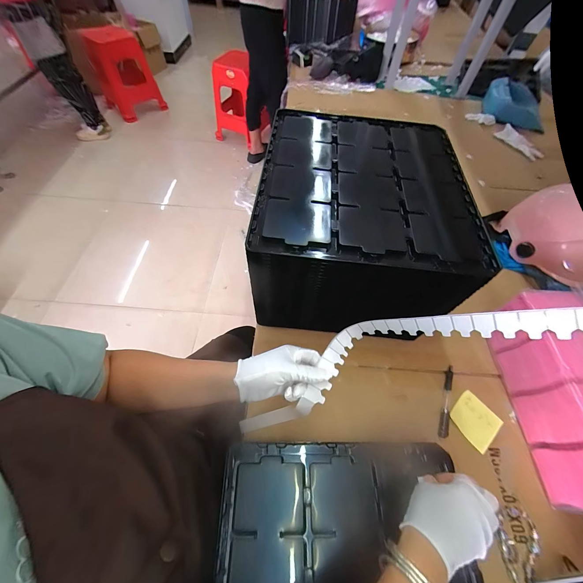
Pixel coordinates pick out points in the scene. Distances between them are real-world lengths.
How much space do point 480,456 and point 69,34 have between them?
2747 mm

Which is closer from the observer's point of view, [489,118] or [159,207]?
[489,118]

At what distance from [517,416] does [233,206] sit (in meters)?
1.72

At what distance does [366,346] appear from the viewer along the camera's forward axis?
1.754 ft

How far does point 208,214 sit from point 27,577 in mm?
1778

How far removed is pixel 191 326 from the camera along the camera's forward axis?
1.39 metres

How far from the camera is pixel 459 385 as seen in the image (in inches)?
19.71

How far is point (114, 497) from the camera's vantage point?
0.25 meters

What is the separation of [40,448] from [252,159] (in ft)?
6.74

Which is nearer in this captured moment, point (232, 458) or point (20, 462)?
point (20, 462)

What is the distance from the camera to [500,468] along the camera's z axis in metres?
0.44

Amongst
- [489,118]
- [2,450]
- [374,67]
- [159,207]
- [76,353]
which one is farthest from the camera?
[159,207]

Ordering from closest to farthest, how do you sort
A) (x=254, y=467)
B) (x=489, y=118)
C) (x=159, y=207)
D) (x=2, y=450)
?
(x=2, y=450) < (x=254, y=467) < (x=489, y=118) < (x=159, y=207)

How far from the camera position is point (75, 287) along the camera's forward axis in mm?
2024

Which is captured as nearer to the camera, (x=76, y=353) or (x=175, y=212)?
(x=76, y=353)

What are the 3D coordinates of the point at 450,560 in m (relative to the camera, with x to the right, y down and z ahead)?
(0.178, 0.302, 0.291)

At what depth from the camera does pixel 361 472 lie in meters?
0.49

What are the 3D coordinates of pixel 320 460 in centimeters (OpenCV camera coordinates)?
(4.4, 25.4, 39.1)

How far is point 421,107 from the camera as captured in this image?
1046 millimetres

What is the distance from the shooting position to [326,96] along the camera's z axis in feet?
3.66

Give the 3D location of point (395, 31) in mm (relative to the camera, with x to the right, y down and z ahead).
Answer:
(436, -1091, 1090)

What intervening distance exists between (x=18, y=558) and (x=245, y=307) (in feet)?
4.12

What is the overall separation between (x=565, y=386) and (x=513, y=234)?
16.61 inches
